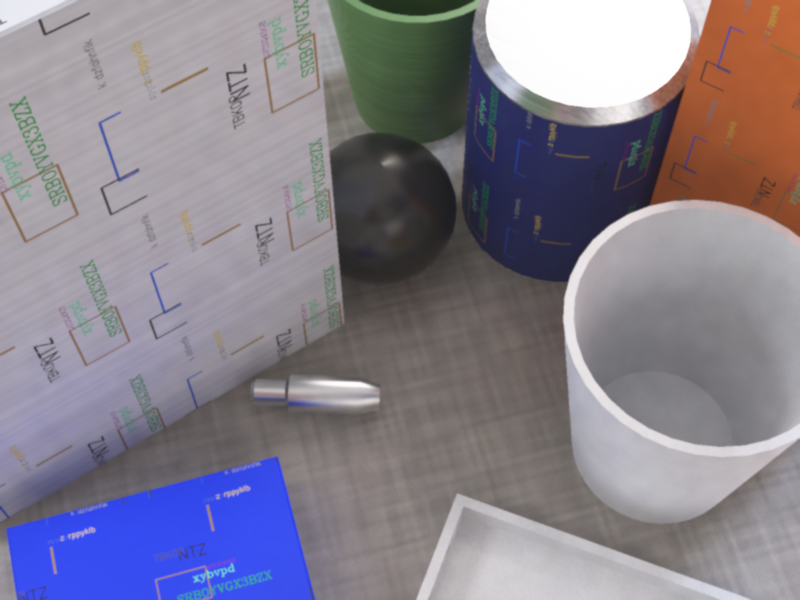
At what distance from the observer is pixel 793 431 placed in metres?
0.380

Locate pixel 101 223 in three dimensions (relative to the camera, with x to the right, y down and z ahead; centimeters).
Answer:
(-8.2, -2.1, 36.5)

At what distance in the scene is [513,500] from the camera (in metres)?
0.471

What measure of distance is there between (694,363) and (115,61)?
25.0cm

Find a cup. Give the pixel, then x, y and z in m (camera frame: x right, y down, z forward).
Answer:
[682,356], at (0.101, 0.020, 0.479)

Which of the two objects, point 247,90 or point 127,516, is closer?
point 247,90

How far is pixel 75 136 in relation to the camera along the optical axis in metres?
0.330

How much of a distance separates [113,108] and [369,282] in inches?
6.84

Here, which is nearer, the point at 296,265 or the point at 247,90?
the point at 247,90

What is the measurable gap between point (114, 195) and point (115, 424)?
0.412 ft

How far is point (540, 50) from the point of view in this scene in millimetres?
427

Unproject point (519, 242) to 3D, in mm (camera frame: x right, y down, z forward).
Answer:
(44, -21, 489)

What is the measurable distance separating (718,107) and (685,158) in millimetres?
32

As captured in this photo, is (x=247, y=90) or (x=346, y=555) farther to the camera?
(x=346, y=555)

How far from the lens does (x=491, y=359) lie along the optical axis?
0.497m

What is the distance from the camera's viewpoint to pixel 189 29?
324 mm

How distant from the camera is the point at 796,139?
40.6cm

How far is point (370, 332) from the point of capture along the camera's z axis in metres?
0.502
